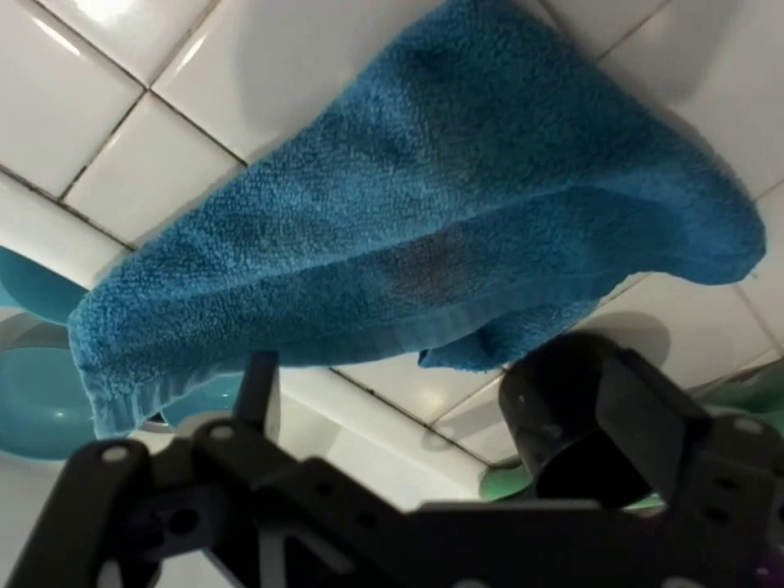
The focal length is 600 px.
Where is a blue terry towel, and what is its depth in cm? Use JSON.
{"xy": [485, 186], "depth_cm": 20.8}
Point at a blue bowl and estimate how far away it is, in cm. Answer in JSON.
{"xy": [20, 401], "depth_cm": 51.5}
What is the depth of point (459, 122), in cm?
20.3
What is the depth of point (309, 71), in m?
0.204
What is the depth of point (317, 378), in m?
0.299
